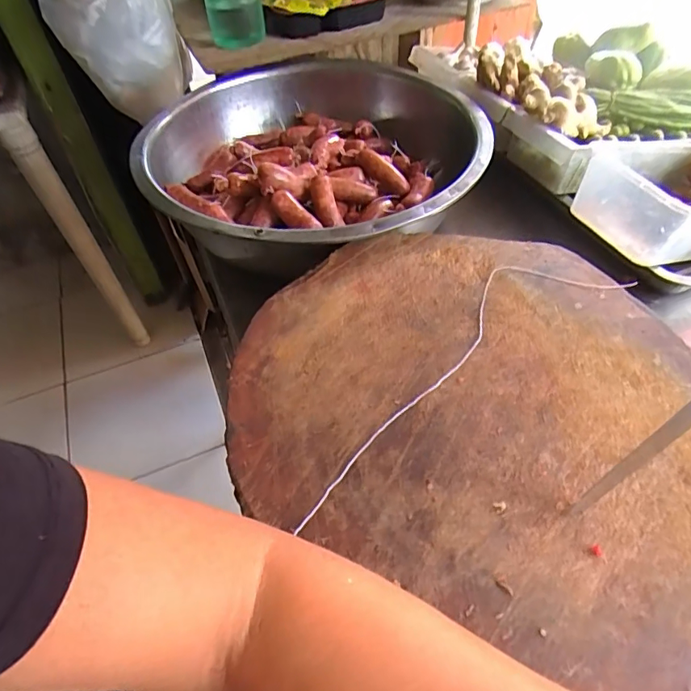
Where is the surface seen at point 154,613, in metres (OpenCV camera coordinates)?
(-0.082, 0.115, 0.210)

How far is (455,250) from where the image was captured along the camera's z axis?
50.9cm

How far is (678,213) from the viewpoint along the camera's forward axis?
19.47 inches

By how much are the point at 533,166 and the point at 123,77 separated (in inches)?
26.80

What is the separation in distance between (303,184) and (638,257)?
0.39m

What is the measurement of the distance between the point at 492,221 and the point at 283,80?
1.272 ft

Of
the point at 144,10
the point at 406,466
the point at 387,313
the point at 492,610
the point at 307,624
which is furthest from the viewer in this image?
the point at 144,10

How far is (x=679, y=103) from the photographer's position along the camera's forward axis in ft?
2.23

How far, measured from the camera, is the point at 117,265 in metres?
1.37

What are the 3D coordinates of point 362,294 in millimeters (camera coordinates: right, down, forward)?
(17, -50, 479)

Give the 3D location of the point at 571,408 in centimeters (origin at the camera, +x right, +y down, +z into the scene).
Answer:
(17.7, 5.0, 38.3)

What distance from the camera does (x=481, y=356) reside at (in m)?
0.42

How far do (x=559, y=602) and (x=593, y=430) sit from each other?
5.13 inches

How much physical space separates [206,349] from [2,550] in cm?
129.9

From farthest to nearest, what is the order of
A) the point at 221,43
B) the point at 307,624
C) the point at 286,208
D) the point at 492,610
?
1. the point at 221,43
2. the point at 286,208
3. the point at 492,610
4. the point at 307,624

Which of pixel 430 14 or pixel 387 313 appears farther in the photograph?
pixel 430 14

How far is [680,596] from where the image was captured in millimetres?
296

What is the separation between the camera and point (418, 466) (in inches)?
14.07

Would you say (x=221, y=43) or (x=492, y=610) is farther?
(x=221, y=43)

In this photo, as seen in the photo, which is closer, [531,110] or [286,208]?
[286,208]

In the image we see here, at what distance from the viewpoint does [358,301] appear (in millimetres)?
472

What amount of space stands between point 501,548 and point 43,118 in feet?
4.06

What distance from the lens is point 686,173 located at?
634 mm
